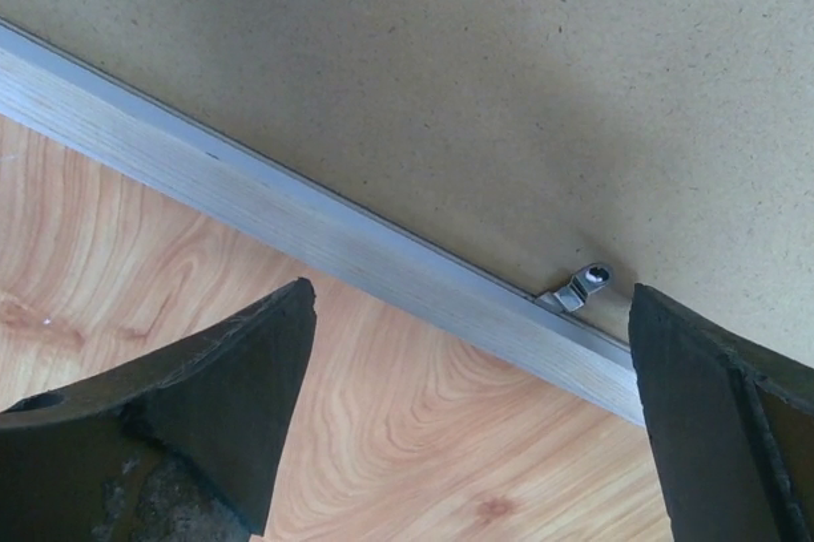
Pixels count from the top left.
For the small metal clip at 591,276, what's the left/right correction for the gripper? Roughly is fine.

0.03 m right

